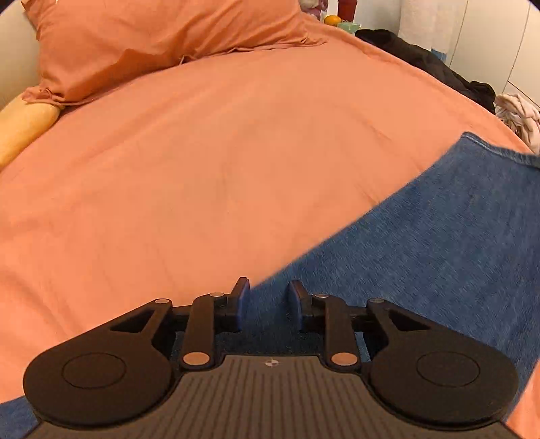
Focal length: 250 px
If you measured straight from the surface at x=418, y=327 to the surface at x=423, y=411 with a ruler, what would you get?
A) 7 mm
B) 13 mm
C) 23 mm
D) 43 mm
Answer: D) 43 mm
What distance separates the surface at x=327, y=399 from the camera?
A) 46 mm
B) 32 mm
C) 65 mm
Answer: A) 46 mm
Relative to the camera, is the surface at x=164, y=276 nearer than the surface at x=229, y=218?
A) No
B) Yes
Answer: B) Yes
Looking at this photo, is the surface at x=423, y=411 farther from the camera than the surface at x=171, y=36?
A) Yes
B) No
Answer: B) No
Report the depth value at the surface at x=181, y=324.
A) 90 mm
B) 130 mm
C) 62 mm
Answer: A) 90 mm
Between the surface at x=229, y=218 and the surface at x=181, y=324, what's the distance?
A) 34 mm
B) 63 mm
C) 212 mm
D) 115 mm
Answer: D) 115 mm
